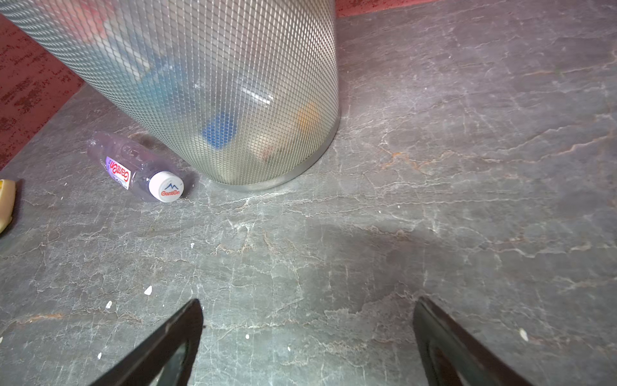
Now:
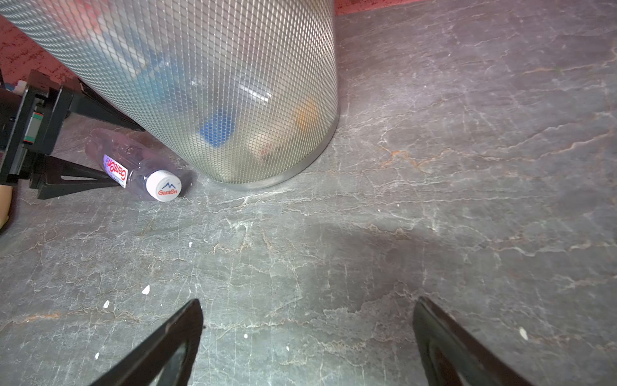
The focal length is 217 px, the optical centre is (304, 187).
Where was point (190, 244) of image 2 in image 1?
[192, 245]
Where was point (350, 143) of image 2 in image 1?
[351, 145]
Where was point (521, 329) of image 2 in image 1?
[521, 330]
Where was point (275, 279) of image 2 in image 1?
[277, 279]
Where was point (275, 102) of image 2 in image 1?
[277, 105]
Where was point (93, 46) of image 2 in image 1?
[99, 50]
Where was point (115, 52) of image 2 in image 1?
[120, 56]
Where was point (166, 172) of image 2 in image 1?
[169, 173]
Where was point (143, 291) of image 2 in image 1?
[145, 292]
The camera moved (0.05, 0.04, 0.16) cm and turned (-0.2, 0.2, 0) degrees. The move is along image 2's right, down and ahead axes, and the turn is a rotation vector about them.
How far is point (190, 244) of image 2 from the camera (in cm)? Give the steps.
In image 1: (192, 245)
Lens distortion: small
With the camera's turn undone = (192, 245) rotated by (0.2, -0.2, 0) degrees = (191, 244)
Parallax in x = 191 - 190 = 1 px, too small to triangulate
Depth ≈ 24.3 cm
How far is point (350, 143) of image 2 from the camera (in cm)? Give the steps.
In image 1: (351, 145)
Lens distortion: small
With the camera's turn undone = (351, 145) rotated by (0.2, -0.2, 0) degrees = (350, 144)
Parallax in y = 144 - 143 = 1 px, too small to triangulate
Depth ≈ 25.5 cm
